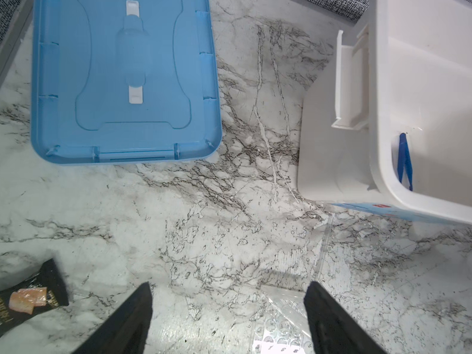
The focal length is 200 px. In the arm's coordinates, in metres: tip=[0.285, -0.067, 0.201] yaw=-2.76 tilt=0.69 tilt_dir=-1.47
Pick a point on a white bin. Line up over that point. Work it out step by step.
White bin: at (412, 76)
Where the gripper would land: (194, 247)
Error right in the image ~ 0.322 m
Error up in the image ~ 0.238 m
Image right, in the arm's axes = (cos(yaw), sin(yaw)) = (cos(-2.76), sin(-2.76)) = (-0.928, -0.372)
Image up, in the arm's axes = (-sin(yaw), cos(yaw)) = (0.372, -0.928)
Move = error right * image right + error up * image up = 0.322 * (-0.928, -0.372) + 0.238 * (0.372, -0.928) = (-0.210, -0.341) m
Target = tip + move = (0.285, -0.067) + (-0.210, -0.341) = (0.075, -0.408) m
Length of the move = sqrt((-0.210)**2 + (-0.341)**2) = 0.400 m
Lined up to begin with (within 0.02 m)? 0.400 >= 0.02, so no
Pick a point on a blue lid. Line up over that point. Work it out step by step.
Blue lid: at (125, 94)
Where the gripper would land: (194, 247)
Error right in the image ~ -0.107 m
Error up in the image ~ 0.205 m
Image right, in the arm's axes = (cos(yaw), sin(yaw)) = (cos(-2.76), sin(-2.76)) = (-0.928, -0.372)
Image up, in the arm's axes = (-sin(yaw), cos(yaw)) = (0.372, -0.928)
Move = error right * image right + error up * image up = -0.107 * (-0.928, -0.372) + 0.205 * (0.372, -0.928) = (0.176, -0.150) m
Target = tip + move = (0.285, -0.067) + (0.176, -0.150) = (0.461, -0.217) m
Length of the move = sqrt(0.176**2 + (-0.150)**2) = 0.231 m
Lined up to begin with (within 0.02 m)? 0.231 >= 0.02, so no
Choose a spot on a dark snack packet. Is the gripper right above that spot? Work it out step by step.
Dark snack packet: at (6, 307)
Where the gripper would land: (194, 247)
Error right in the image ~ -0.198 m
Error up in the image ~ -0.048 m
Image right, in the arm's axes = (cos(yaw), sin(yaw)) = (cos(-2.76), sin(-2.76)) = (-0.928, -0.372)
Image up, in the arm's axes = (-sin(yaw), cos(yaw)) = (0.372, -0.928)
Move = error right * image right + error up * image up = -0.198 * (-0.928, -0.372) + (-0.048) * (0.372, -0.928) = (0.166, 0.118) m
Target = tip + move = (0.285, -0.067) + (0.166, 0.118) = (0.451, 0.051) m
Length of the move = sqrt(0.166**2 + 0.118**2) = 0.204 m
Lined up (within 0.02 m)? 0.204 >= 0.02, so no
